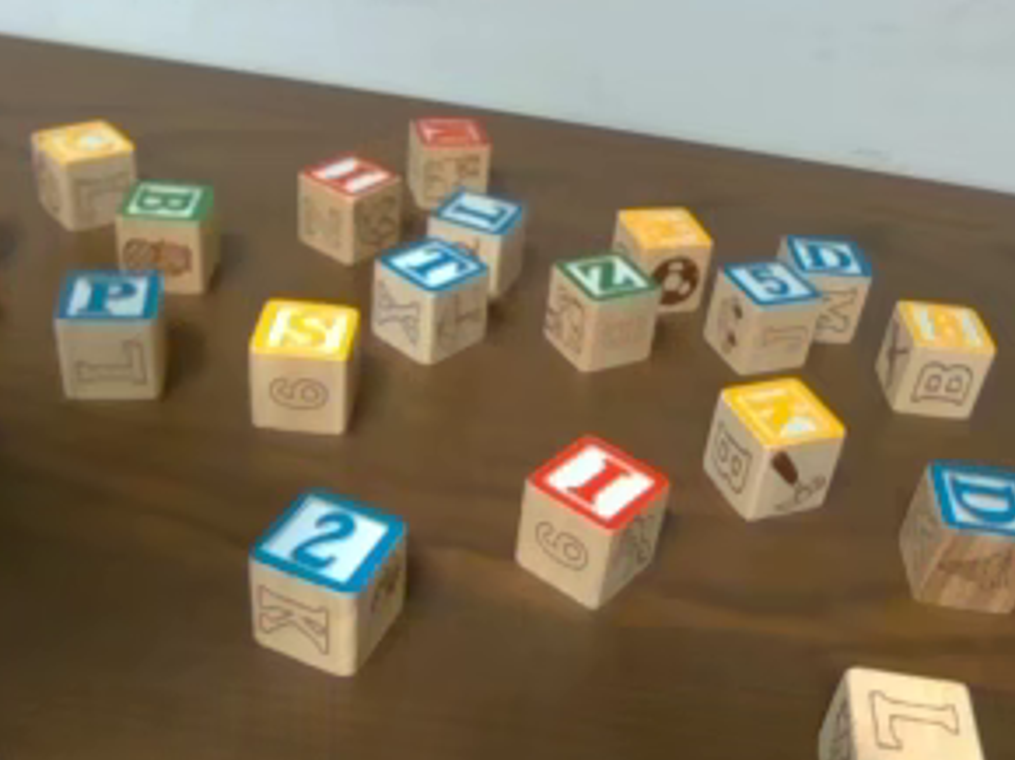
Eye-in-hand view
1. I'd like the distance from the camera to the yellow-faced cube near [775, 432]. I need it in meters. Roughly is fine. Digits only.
0.34
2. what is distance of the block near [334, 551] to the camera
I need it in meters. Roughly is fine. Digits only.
0.28
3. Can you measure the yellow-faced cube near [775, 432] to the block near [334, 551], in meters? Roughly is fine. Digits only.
0.14
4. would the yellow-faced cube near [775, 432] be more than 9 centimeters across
no
